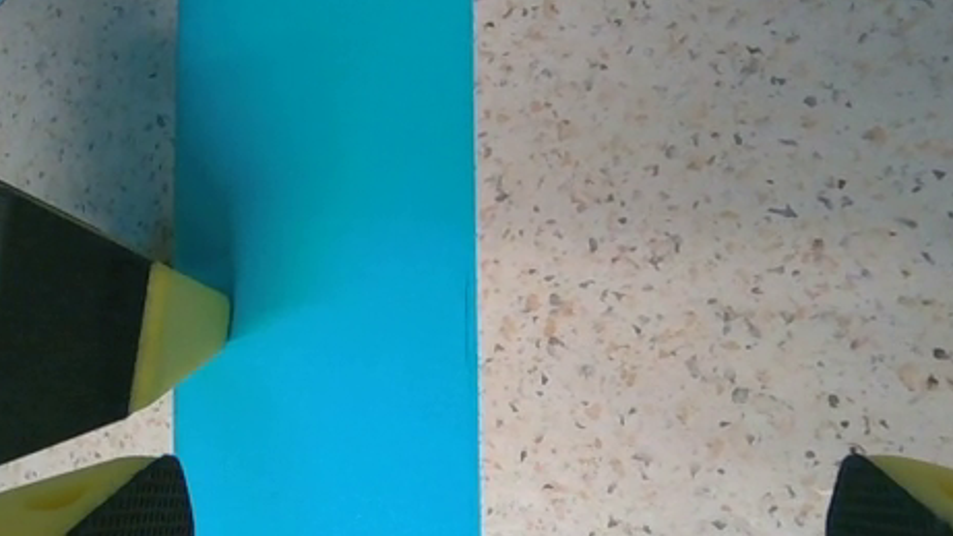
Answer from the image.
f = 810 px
* **move to the teal sheet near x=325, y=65 in tool frame:** Left 5 cm; up 1 cm; forward 15 cm.
